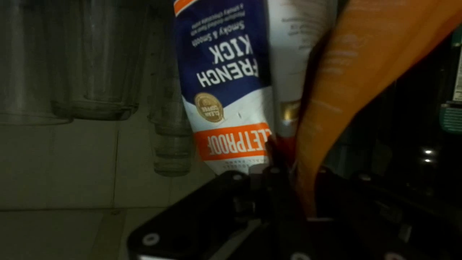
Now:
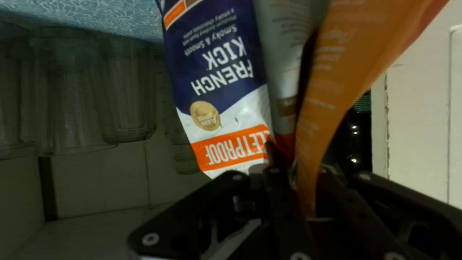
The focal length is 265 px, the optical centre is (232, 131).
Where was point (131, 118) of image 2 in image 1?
[103, 85]
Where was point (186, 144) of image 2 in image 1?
[173, 136]
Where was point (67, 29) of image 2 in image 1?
out of view
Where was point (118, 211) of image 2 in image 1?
[68, 210]
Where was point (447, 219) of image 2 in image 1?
on the gripper
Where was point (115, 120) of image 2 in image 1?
[75, 82]
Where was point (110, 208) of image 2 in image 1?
[57, 205]
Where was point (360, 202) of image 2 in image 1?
on the gripper
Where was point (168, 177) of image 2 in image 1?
[143, 174]
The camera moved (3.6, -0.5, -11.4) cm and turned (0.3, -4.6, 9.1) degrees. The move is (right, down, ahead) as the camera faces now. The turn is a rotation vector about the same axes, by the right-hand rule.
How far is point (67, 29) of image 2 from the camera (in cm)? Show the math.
In image 1: out of view, so can't triangulate
Depth ~ 28.0 cm
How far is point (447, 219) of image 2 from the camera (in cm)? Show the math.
In image 1: it moves with the camera, so can't triangulate
Depth ~ 9.3 cm
